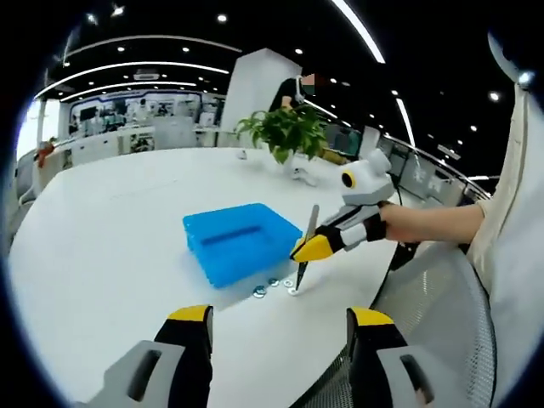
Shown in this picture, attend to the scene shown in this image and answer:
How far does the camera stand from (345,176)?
0.807 feet

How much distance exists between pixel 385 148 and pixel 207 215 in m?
5.61

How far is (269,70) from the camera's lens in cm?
225.6

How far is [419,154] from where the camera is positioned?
145.20 inches

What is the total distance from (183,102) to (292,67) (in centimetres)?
297.5

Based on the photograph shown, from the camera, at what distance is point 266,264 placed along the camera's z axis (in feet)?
0.91

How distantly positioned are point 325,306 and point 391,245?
353mm

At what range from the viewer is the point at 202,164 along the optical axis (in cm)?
69.6

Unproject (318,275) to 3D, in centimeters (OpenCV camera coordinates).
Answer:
(6.4, 9.5, 29.9)

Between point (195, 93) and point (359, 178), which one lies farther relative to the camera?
point (195, 93)

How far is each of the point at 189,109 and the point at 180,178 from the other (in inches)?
184.45

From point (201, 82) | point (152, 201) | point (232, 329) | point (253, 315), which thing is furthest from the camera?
point (201, 82)

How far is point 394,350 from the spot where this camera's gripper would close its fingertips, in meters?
0.08

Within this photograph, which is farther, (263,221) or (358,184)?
(263,221)

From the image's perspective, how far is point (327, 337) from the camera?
0.20m

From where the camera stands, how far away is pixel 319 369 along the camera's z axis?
0.15 m

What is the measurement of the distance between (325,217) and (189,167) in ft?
1.81

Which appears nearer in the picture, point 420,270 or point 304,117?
point 420,270

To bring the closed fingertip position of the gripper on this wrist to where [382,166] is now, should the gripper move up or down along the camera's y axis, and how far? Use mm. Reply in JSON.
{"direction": "up", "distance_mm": 135}

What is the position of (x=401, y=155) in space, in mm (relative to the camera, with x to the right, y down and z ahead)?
(3466, -1916, 4097)

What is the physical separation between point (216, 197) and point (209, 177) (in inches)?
6.62

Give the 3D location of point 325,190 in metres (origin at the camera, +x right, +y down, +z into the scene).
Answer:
(0.193, -0.133, 0.760)

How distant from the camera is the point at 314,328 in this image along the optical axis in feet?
0.67

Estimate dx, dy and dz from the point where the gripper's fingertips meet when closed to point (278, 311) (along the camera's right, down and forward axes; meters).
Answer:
(-0.008, 0.062, 0.104)

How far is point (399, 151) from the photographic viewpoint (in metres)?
4.11

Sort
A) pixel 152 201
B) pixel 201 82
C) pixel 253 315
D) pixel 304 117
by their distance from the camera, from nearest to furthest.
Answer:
pixel 253 315
pixel 152 201
pixel 304 117
pixel 201 82

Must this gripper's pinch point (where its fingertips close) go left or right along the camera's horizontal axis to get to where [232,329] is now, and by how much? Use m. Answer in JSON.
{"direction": "left", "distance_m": 0.062}
